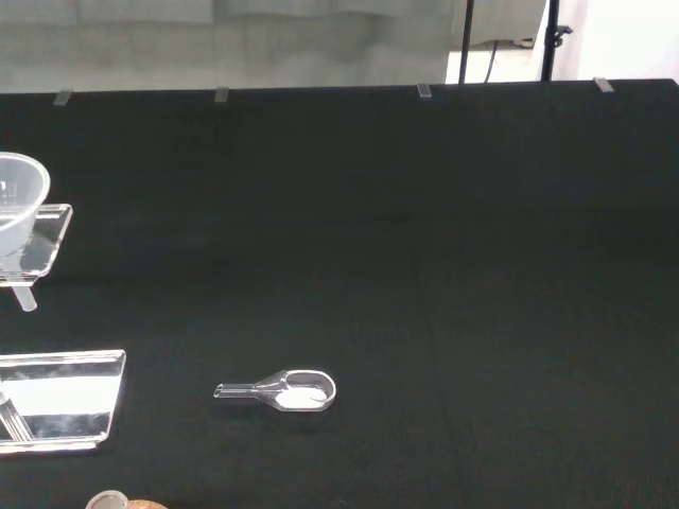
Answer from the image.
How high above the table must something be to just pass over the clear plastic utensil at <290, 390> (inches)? 0.8 inches
